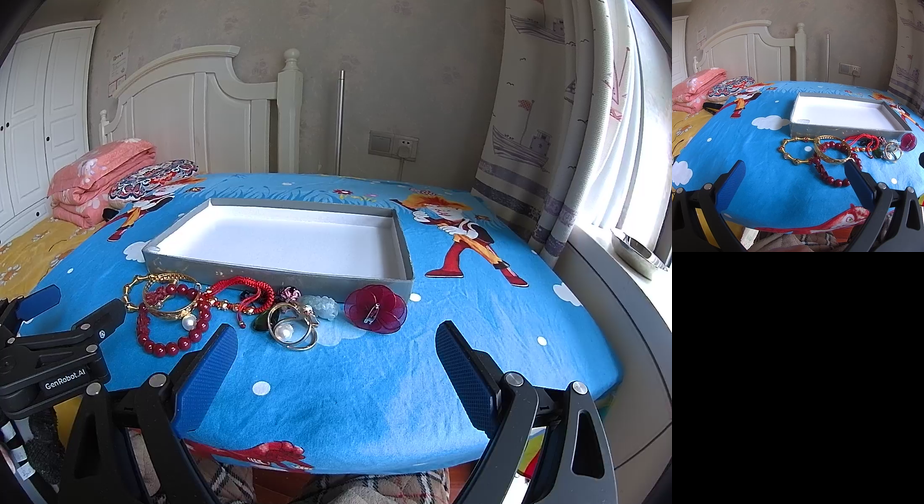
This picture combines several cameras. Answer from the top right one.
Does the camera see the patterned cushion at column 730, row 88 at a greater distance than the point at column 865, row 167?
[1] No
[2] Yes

2

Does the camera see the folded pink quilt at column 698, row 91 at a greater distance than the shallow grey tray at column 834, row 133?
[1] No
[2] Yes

2

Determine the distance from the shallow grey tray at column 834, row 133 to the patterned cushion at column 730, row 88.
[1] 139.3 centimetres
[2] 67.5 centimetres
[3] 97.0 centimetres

2

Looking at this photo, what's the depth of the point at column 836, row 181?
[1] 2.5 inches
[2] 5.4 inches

2

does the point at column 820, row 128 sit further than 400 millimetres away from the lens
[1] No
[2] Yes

1

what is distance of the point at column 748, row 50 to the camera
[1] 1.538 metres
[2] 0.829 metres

2

